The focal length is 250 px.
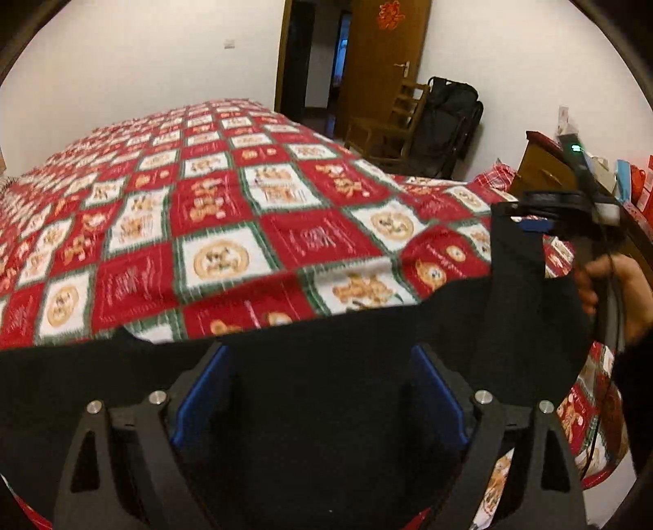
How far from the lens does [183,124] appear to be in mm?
559

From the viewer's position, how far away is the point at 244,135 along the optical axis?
0.473m

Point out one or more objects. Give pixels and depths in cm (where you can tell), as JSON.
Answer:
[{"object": "open wooden door", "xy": [383, 61]}, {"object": "black pants", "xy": [326, 367], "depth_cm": 13.7}]

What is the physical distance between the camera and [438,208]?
0.980 feet

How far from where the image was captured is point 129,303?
170 mm

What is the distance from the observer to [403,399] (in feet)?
0.409

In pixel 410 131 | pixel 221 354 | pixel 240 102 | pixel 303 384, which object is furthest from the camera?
pixel 410 131

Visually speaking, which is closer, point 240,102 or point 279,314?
point 279,314

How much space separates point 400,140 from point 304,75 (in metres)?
2.480

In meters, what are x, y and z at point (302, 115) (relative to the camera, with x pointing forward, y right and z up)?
(3.363, -0.261, 2.577)

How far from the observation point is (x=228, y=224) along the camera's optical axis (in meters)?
0.251

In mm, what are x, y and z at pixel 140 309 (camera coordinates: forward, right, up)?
(169, -149, -26)

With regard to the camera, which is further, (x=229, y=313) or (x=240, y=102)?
(x=240, y=102)

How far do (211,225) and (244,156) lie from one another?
0.675 ft

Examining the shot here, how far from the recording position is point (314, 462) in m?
0.098

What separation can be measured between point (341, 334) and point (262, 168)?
303 millimetres

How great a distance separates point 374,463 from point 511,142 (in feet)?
5.889

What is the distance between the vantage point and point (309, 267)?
199mm
